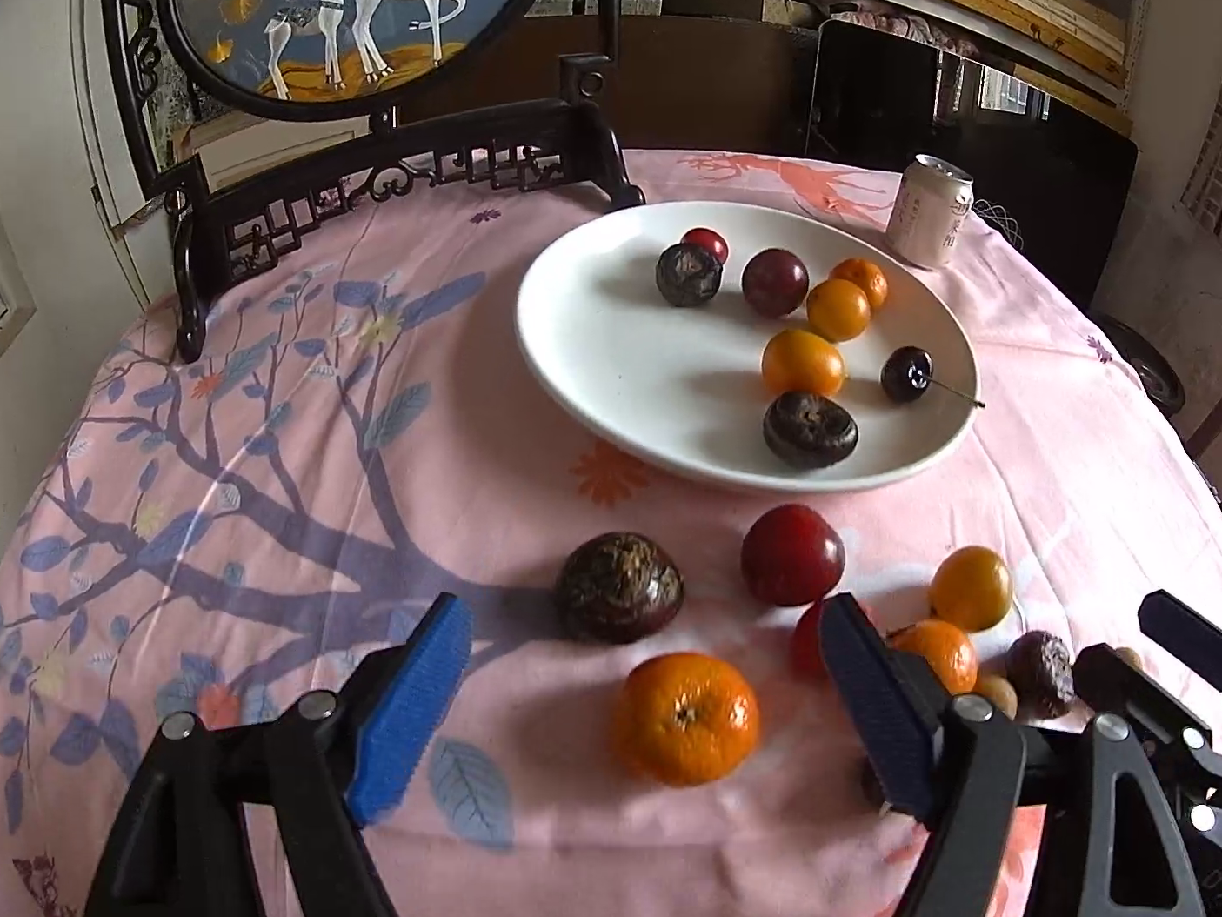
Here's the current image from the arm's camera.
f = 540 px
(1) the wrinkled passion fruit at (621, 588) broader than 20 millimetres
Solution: Yep.
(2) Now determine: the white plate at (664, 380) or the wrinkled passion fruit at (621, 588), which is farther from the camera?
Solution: The white plate is further.
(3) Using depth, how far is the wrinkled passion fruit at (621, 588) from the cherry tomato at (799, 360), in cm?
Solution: The distance is about 13.7 centimetres.
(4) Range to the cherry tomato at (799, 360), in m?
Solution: Roughly 0.240 metres.
